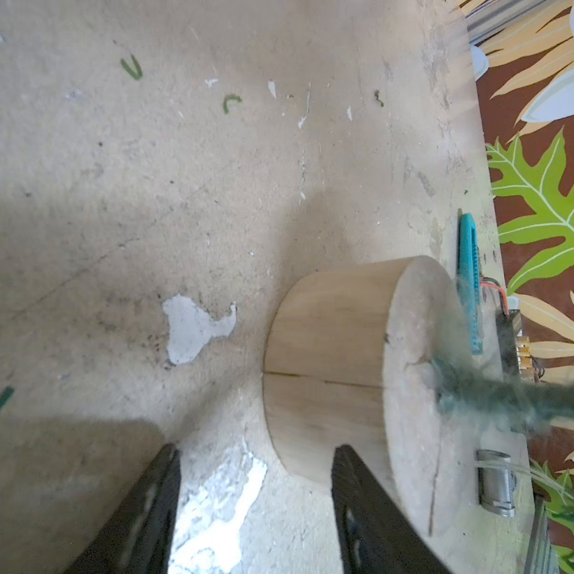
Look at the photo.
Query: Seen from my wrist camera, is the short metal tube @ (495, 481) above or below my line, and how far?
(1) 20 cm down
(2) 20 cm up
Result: 1
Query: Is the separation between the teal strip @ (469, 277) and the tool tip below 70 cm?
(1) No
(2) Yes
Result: 2
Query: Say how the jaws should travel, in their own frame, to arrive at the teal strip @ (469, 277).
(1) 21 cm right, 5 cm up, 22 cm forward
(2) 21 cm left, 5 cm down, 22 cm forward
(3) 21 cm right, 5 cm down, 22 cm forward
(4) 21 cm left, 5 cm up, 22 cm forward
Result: 3
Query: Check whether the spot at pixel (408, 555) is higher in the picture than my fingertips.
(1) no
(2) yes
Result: 1
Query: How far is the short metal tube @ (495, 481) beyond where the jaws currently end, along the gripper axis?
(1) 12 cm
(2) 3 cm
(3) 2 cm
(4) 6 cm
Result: 1
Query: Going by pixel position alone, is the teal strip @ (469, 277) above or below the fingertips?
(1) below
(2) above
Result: 2
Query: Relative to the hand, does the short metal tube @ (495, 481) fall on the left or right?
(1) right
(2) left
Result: 1
